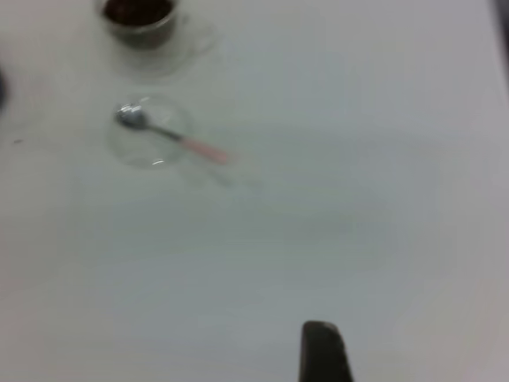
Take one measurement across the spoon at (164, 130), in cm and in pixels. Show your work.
Physical span ≈ 13.2 cm
Opposite edges: (119, 110), (231, 159)
Apparent span = √((231 - 119)² + (159 - 110)²) = 122 px
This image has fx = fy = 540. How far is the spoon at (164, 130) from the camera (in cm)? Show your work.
Distance from the camera = focal length · physical span / apparent span = 540 · 13.2 / 122 = 58.4 cm
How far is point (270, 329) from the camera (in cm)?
47.2
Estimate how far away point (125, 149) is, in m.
0.550
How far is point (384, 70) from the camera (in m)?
0.585
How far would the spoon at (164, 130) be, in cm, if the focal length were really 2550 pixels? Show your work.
Distance from the camera = focal length · physical span / apparent span = 2550 · 13.2 / 122 = 275.9 cm
